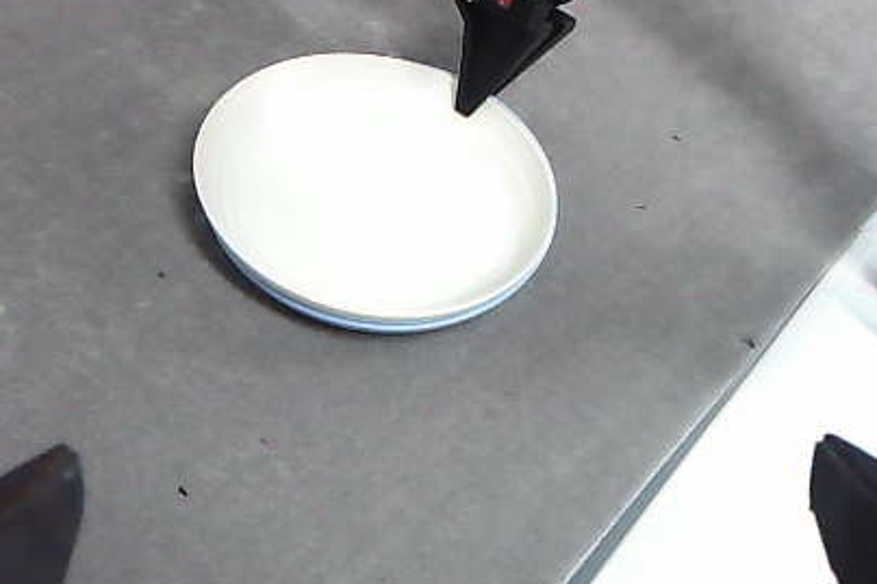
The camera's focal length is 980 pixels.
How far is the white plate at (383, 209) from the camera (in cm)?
55.9
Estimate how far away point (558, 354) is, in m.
0.54
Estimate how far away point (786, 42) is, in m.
0.76
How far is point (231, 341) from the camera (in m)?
0.51
